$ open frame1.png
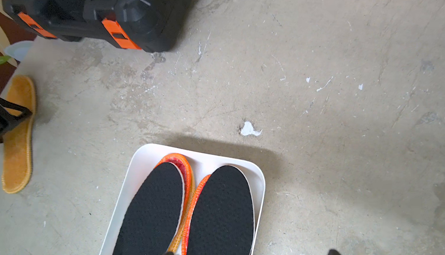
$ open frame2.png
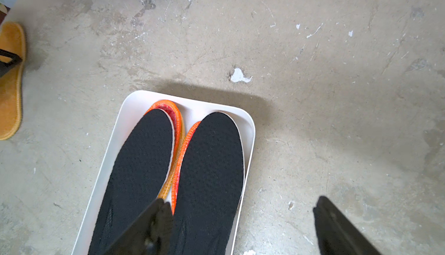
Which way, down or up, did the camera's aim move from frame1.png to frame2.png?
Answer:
down
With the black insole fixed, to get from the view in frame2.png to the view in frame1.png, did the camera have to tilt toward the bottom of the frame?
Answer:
no
